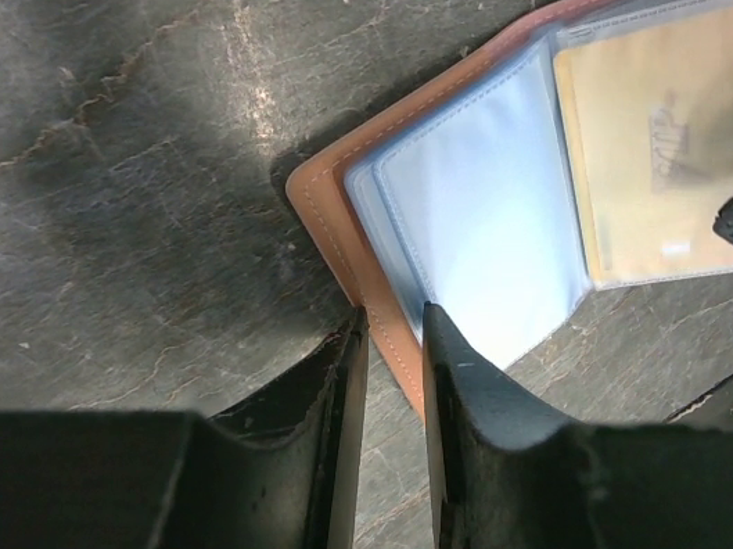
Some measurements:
Which way to the gold card from the tool tip, left or right?
Answer:
right
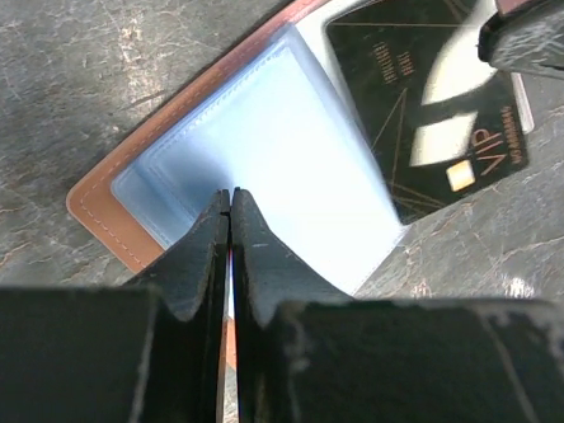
Which way to the card near x=438, y=116 from the tool tip, left or right?
Answer:
right
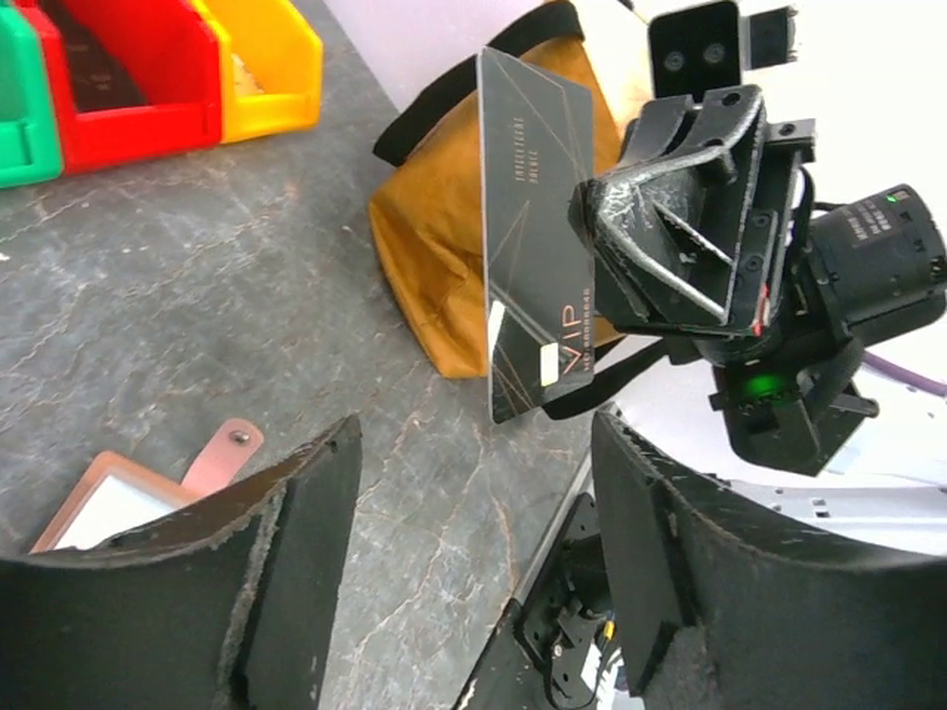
Which way to the green bin near x=31, y=156 from the tool tip, left or right?
Answer:
left
